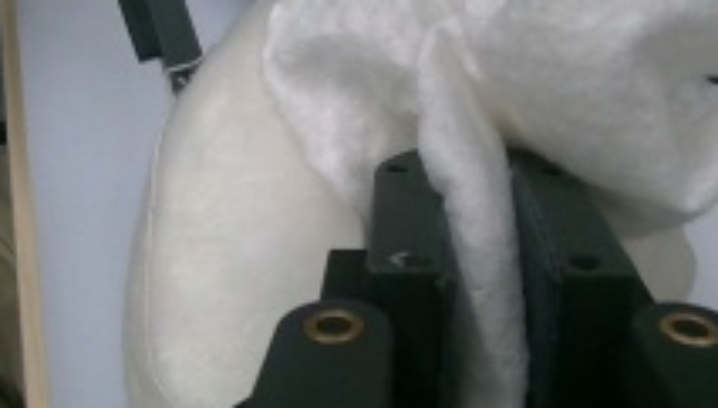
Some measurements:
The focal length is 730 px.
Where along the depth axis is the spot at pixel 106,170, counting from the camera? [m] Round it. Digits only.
0.33
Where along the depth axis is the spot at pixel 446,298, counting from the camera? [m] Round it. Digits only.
0.08
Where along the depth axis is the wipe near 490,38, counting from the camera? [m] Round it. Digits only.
0.09
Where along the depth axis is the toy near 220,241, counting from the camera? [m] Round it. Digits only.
0.12
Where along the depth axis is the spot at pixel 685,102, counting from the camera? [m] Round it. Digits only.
0.09
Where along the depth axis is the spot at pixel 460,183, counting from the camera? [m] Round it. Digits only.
0.09
